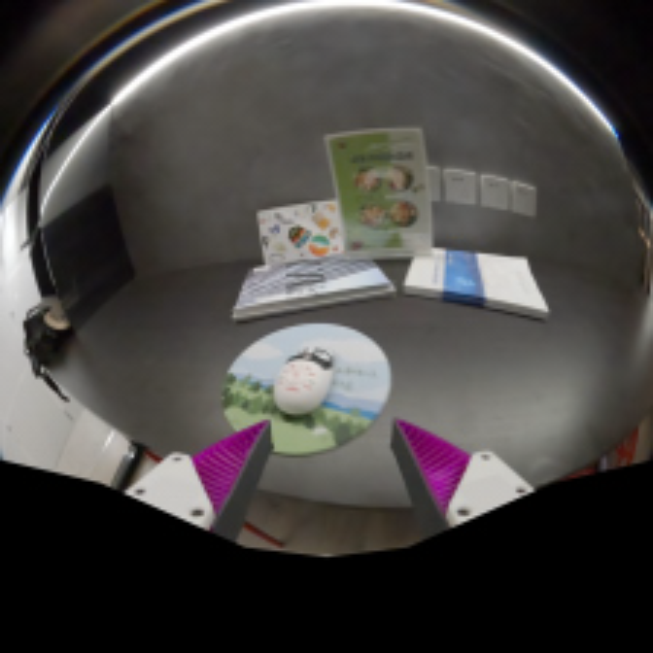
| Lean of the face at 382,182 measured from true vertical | 0 degrees |
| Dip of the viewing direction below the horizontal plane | 35 degrees |
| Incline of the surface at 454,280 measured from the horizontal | 2 degrees |
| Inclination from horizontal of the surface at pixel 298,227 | 73 degrees |
